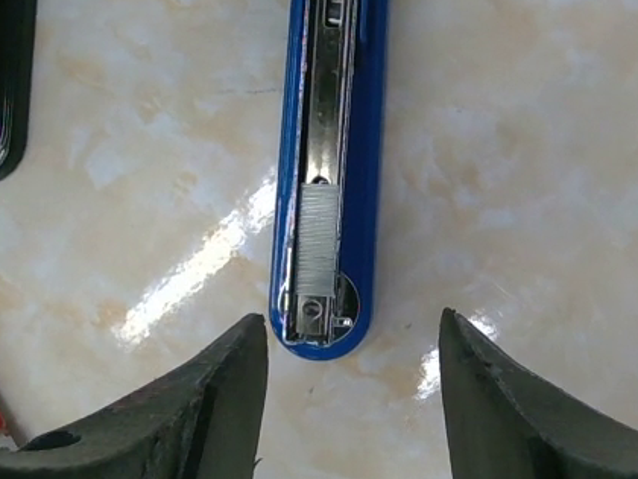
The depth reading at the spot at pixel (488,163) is 0.206 meters.
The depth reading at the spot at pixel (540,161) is 0.203 meters.
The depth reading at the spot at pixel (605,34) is 0.196 meters.
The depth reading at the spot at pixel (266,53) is 0.211 meters.
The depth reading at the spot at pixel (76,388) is 0.233 meters.
